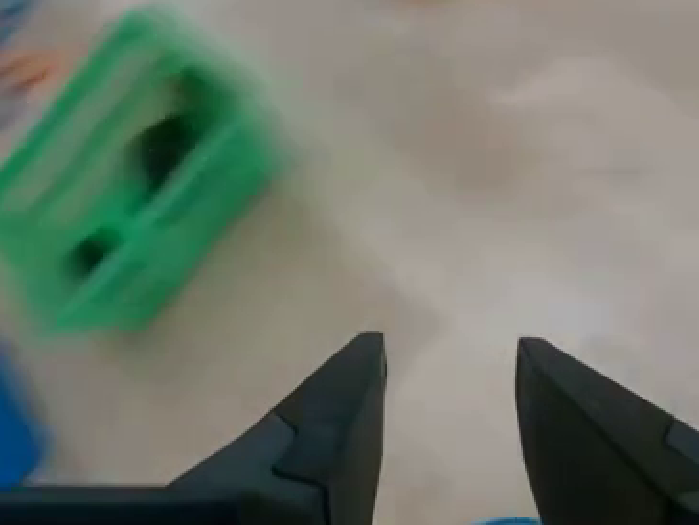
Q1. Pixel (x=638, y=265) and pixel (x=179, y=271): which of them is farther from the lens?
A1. Pixel (x=179, y=271)

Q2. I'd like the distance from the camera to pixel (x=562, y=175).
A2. 10.6 in

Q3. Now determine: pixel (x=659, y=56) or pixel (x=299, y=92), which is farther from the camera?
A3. Pixel (x=299, y=92)

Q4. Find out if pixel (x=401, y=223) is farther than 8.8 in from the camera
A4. Yes

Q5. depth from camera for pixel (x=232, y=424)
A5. 12.0 in

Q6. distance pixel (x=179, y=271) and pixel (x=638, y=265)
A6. 8.9 in

